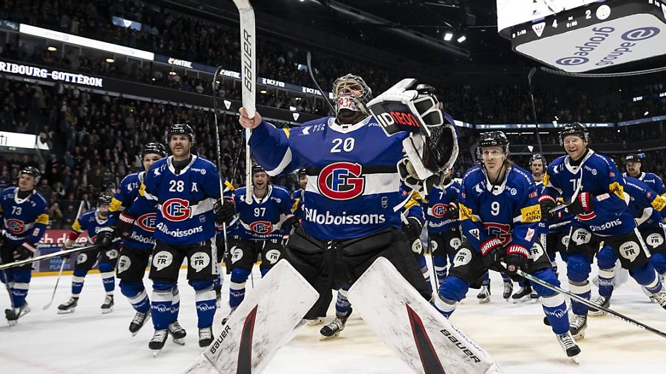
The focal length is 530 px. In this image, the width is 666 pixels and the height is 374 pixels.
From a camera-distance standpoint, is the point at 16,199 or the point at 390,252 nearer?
the point at 390,252

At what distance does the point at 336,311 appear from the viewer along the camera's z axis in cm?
470

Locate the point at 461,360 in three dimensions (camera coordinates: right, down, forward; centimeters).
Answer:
(49, 66, 200)

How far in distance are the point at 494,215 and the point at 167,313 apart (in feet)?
8.48

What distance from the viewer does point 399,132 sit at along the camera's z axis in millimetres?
2242

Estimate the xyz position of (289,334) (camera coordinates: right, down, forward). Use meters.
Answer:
(-0.19, 0.63, 2.26)

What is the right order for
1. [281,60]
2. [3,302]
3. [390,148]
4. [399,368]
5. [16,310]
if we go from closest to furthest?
[390,148], [399,368], [16,310], [3,302], [281,60]

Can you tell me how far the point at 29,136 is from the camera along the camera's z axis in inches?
493

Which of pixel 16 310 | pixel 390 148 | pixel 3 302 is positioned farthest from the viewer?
pixel 3 302

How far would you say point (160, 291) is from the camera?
13.3 feet

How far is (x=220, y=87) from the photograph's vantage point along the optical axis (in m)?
19.1

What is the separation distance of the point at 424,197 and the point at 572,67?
13.9ft

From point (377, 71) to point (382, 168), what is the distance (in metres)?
23.0

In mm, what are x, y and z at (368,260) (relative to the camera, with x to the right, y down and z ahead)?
(153, 318, 2268)

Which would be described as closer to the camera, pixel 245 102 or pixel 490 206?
pixel 245 102

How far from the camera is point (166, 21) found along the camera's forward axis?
18.0 m

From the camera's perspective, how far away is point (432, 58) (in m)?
27.0

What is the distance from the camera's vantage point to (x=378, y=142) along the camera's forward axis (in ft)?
7.77

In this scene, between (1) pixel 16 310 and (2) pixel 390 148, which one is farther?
(1) pixel 16 310

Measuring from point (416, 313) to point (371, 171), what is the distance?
657 mm

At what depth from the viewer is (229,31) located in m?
20.3

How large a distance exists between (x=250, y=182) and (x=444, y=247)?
4.80m

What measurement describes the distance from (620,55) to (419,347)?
25.5 feet
